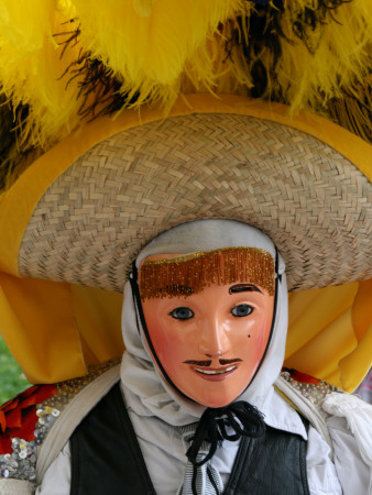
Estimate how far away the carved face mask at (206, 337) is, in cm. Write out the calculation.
Edges: (212, 250), (212, 407)
Real size: about 16.9 cm
Size in the image = 407 - 250 = 157 px
Focal length: about 1210 px
Distance = focal length * real size / size in the image = 1210 * 16.9 / 157 = 130.2 cm
